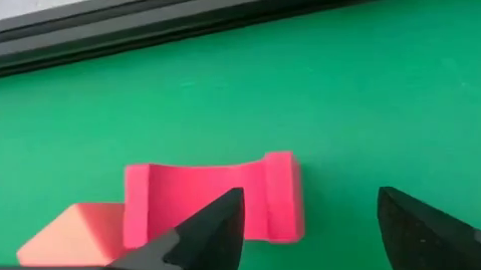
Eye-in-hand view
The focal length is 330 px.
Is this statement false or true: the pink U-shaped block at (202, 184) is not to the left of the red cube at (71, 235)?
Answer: True
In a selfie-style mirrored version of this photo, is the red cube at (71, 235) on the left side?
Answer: No
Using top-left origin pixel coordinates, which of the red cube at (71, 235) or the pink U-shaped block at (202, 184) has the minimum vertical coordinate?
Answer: The pink U-shaped block
